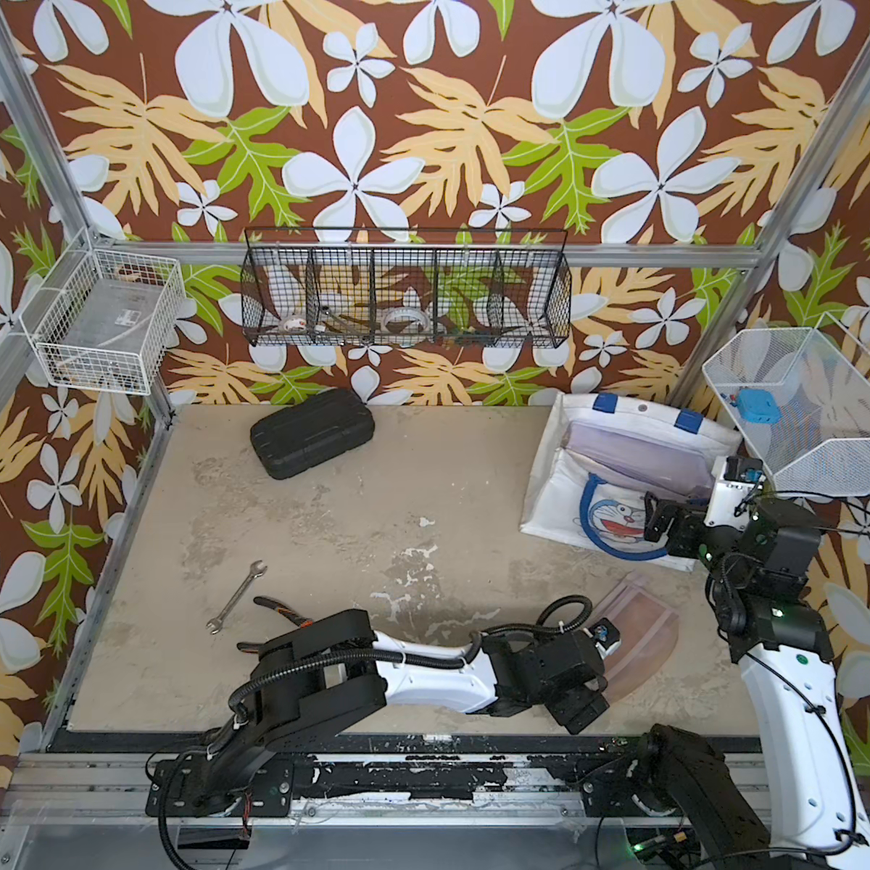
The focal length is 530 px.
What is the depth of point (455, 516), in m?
1.054
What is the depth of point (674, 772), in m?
0.633
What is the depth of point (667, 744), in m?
0.660
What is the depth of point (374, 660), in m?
0.493
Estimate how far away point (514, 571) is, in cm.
97.7
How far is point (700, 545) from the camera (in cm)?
66.3
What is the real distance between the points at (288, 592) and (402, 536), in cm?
23.5
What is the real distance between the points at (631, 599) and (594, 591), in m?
0.062
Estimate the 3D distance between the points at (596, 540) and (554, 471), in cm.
14.6
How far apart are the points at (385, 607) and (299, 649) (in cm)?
43.4
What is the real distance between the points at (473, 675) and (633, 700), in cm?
41.8
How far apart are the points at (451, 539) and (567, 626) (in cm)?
39.9
